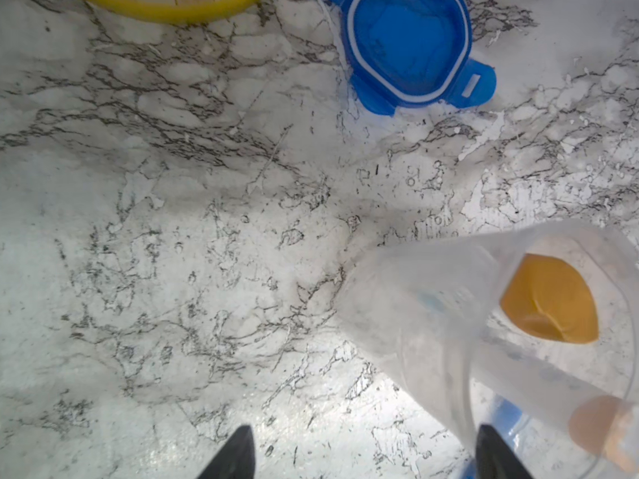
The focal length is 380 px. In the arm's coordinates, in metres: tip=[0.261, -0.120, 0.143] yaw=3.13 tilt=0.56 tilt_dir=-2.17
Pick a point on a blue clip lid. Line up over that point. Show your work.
Blue clip lid: at (407, 29)
Spot straight below the gripper: (283, 319)
Error right in the image ~ 0.074 m
Error up in the image ~ 0.164 m
Image right, in the arm's axes = (cos(yaw), sin(yaw)) = (cos(3.13), sin(3.13)) = (-1.000, 0.012)
Image up, in the arm's axes = (-sin(yaw), cos(yaw)) = (-0.012, -1.000)
Move = error right * image right + error up * image up = 0.074 * (-1.000, 0.012) + 0.164 * (-0.012, -1.000) = (-0.076, -0.163) m
Target = tip + move = (0.261, -0.120) + (-0.076, -0.163) = (0.185, -0.283) m
Distance to move = sqrt((-0.076)**2 + (-0.163)**2) = 0.180 m
Lined up to begin with (within 0.02 m)? 0.180 >= 0.02, so no
